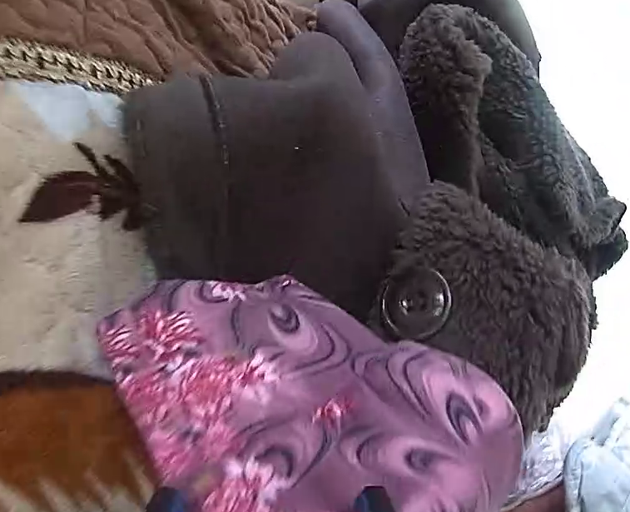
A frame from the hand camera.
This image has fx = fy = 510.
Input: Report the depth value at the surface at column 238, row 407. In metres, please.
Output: 0.13 m
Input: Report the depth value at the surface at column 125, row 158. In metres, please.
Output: 0.17 m
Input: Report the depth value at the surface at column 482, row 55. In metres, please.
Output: 0.24 m
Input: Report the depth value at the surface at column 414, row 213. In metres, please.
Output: 0.21 m
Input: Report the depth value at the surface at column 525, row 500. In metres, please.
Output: 0.53 m
